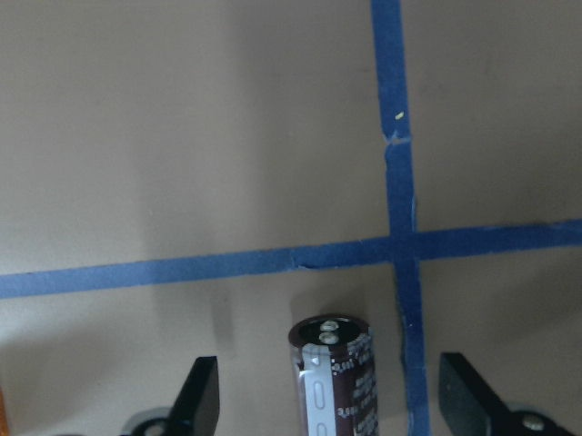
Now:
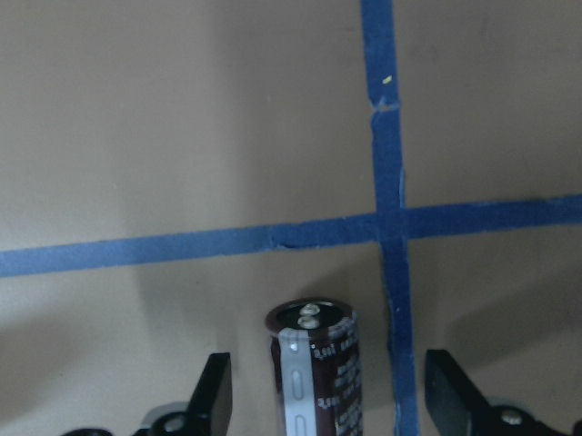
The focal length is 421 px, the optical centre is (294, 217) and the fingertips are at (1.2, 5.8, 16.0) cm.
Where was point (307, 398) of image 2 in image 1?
[328, 407]
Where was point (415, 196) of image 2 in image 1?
[425, 221]
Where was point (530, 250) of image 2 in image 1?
[534, 270]
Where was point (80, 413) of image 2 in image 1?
[116, 420]
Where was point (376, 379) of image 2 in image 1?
[390, 389]
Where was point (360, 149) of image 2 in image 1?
[375, 178]
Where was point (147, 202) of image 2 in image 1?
[180, 226]
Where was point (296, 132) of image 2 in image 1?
[315, 163]
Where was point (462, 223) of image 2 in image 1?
[470, 246]
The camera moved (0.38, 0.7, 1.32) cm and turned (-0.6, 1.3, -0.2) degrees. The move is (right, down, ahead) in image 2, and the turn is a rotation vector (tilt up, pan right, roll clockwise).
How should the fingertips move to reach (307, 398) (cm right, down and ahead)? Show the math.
Same point in image 1: (328, 407)
Lens distortion: small, but the point shifts too little to triangulate reliably
Depth ≈ 12.9 cm
Right of the camera = (x − centre x) × depth ÷ focal length = (307 − 294) × 12.9 ÷ 421 = 0.4 cm
Down from the camera = (y − centre y) × depth ÷ focal length = (398 − 217) × 12.9 ÷ 421 = 5.5 cm
From the fingertips = (right, down, depth) − fingertips = (0.4, 5.5, 12.9) − (1.2, 5.8, 16.0) = (-0.8, -0.3, -3.1) cm
Is that point where the fingertips would close? maybe
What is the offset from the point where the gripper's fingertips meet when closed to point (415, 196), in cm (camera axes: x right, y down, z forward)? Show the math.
Same point in image 1: (425, 221)
Lens distortion: small
Corrected for the turn = (425, 221) rotated by (0.6, -1.3, 0.2) degrees = (415, 217)
Disparity in y = 217 − 196 = 21 px
Pixels from centre = 217 − 217 = 0 px
Depth = (focal length × move down − pixels from centre × move ahead) ÷ disparity = (421 × 0.7 − 0 × 1.32) ÷ 21 = (294.7 − 0) ÷ 21 = 294.7 ÷ 21 = 14.0 cm
Right of the camera = (x − centre x) × depth ÷ focal length = (415 − 294) × 14.0 ÷ 421 = 4.0 cm
Down from the camera = (y − centre y) × depth ÷ focal length = (196 − 217) × 14.0 ÷ 421 = -0.7 cm
From the fingertips = (right, down, depth) − fingertips = (4.0, -0.7, 14.0) − (1.2, 5.8, 16.0) = (2.8, -6.5, -2.0) cm
Is that point where the fingertips would close? no
